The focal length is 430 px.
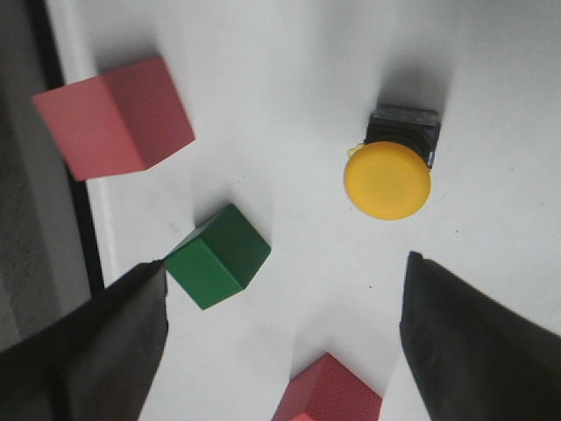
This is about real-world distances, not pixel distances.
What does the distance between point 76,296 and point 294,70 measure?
0.29m

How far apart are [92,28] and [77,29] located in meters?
0.01

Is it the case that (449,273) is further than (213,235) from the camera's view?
No

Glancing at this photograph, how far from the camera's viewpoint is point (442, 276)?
9.9 centimetres

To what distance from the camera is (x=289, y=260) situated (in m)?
0.32

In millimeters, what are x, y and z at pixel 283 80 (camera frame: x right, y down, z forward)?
(1, -65, 253)

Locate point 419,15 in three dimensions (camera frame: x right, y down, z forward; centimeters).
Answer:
(6.7, -8.5, 20.9)

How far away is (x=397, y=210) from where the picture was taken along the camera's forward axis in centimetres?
18.4

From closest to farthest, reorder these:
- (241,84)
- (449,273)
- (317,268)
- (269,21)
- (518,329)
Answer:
1. (518,329)
2. (449,273)
3. (269,21)
4. (241,84)
5. (317,268)

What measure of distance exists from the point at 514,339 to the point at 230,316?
0.32 m

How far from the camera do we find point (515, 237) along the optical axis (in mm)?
243

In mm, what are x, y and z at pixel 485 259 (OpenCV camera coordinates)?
(121, 40, 256)

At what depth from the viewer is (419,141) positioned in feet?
0.66

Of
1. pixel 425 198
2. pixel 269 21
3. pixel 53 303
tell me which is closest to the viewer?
pixel 425 198

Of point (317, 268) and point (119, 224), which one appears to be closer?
point (317, 268)

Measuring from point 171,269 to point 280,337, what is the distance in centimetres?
11.7

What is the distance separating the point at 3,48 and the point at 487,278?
320mm

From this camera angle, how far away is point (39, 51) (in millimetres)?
282

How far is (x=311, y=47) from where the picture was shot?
23.8 cm

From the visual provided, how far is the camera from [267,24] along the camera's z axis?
24.1 centimetres

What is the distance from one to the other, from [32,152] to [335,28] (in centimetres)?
22.2

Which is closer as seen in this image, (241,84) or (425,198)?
(425,198)

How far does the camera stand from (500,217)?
24.1 cm
